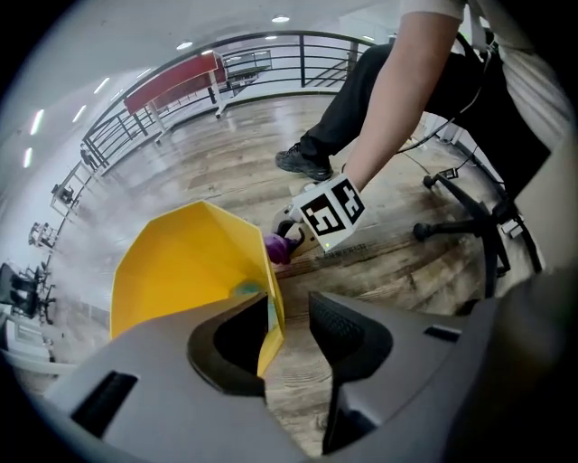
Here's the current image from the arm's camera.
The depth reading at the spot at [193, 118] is 1.510 metres.
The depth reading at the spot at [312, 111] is 1.077 metres.
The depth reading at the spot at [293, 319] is 0.317 metres.
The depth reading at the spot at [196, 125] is 1.256 metres.
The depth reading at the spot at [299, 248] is 0.266 metres.
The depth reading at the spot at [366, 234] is 0.423 metres.
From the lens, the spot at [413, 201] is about 0.481 metres away.
